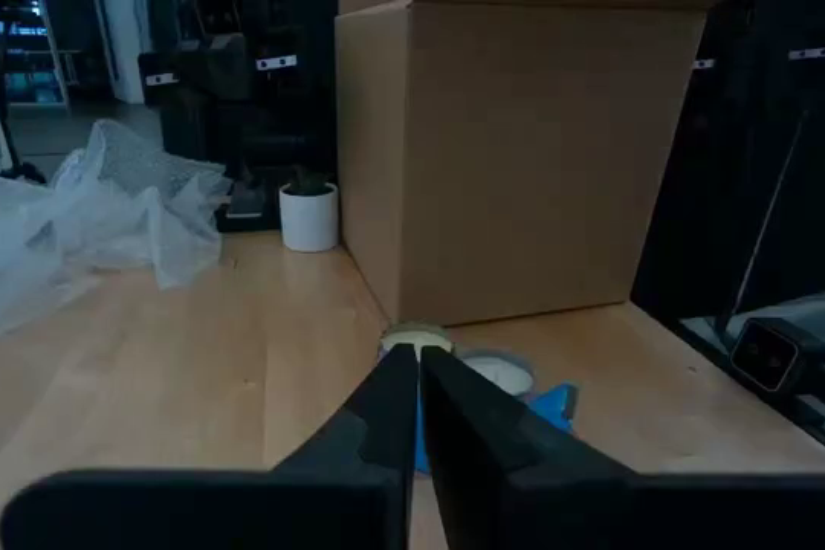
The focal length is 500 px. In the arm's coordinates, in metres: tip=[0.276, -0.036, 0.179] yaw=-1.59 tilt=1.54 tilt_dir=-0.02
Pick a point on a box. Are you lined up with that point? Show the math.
Box: pixel (509, 101)
Going straight down, the gripper lands: below the image
Error right in the image ~ 0.095 m
Error up in the image ~ 0.304 m
Image right, in the arm's axes = (cos(yaw), sin(yaw)) = (cos(-1.59), sin(-1.59)) = (-0.019, -1.000)
Image up, in the arm's axes = (-sin(yaw), cos(yaw)) = (1.000, -0.019)
Move = error right * image right + error up * image up = 0.095 * (-0.019, -1.000) + 0.304 * (1.000, -0.019) = (0.302, -0.101) m
Goal = tip + move = (0.276, -0.036) + (0.302, -0.101) = (0.578, -0.137) m
Distance to move = sqrt(0.302**2 + (-0.101)**2) = 0.318 m
Lined up (within 0.02 m)? 0.318 >= 0.02, so no
